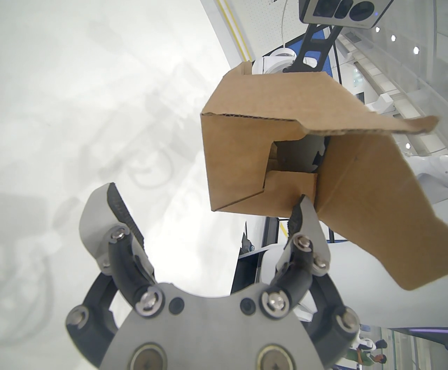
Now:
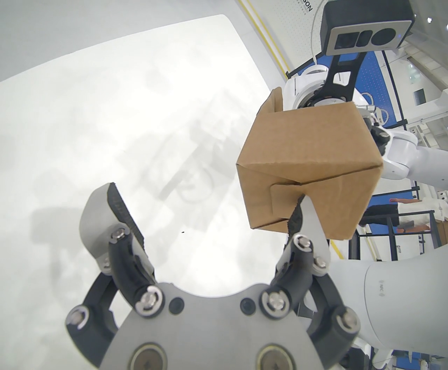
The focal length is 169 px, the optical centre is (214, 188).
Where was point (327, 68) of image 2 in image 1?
[294, 52]
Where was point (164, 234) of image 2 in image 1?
hidden
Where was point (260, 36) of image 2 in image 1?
[225, 19]
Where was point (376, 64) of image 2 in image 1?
[328, 65]
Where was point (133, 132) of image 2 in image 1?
[66, 94]
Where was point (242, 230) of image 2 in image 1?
[203, 218]
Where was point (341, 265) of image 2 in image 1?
hidden
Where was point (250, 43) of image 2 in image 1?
[215, 23]
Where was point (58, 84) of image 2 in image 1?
out of view
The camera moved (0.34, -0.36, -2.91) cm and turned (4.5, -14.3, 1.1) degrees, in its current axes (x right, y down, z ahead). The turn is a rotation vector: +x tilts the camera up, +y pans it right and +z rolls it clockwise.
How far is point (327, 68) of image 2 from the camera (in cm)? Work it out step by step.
In image 1: (294, 52)
Lens distortion: too large to triangulate
Depth by eye ≈ 28.8 cm
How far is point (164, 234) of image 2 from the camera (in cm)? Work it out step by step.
In image 1: hidden, so can't triangulate
Depth by eye ≈ 24.7 cm
